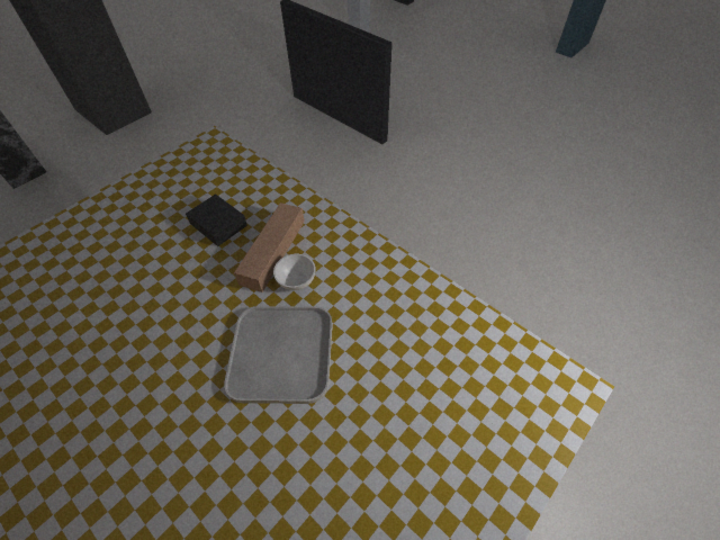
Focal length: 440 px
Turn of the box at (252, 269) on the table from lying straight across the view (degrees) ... 70
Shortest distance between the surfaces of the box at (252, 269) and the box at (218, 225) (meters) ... 0.062
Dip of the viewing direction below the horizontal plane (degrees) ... 53
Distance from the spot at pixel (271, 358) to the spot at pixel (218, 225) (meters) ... 0.326
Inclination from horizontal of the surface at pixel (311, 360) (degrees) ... 0
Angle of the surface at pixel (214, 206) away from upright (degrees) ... 90
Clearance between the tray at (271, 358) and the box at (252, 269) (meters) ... 0.039
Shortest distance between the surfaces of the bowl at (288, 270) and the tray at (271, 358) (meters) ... 0.033
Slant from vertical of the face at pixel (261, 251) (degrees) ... 90
